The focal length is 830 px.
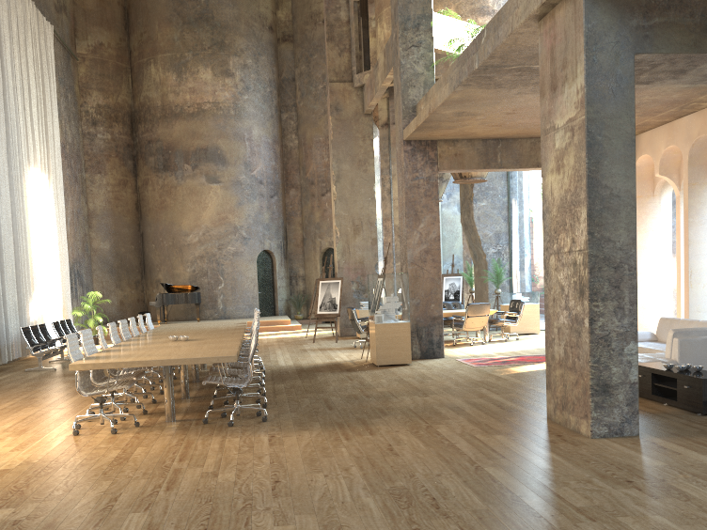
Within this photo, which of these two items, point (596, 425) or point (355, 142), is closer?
point (596, 425)

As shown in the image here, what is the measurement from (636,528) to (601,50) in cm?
421

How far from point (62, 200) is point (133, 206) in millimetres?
5701

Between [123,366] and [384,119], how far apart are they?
51.9ft

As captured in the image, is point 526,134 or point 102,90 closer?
point 526,134

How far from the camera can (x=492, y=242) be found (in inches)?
845

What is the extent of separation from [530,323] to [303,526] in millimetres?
15336

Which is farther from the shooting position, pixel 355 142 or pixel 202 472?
pixel 355 142

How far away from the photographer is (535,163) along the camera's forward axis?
590 inches

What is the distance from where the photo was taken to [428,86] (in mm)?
14783

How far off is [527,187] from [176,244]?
14.1 m

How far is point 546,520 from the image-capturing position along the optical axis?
4.72 metres

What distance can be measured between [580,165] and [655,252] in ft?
29.1

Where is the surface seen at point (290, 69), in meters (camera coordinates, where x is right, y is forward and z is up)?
(-2.21, 29.95, 6.81)

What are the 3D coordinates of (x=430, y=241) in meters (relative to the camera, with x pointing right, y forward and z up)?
(1.36, 14.73, 0.41)

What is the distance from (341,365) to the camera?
1426 centimetres

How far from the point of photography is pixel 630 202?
7101 mm

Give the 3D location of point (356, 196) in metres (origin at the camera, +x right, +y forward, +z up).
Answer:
(0.09, 21.62, 1.73)

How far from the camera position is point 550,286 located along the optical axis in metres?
7.97

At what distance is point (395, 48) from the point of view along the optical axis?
15.1m

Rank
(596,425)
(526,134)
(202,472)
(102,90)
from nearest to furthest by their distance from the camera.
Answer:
(202,472) → (596,425) → (526,134) → (102,90)

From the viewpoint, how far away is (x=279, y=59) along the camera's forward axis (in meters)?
29.9

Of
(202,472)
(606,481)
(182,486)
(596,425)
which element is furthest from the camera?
(596,425)
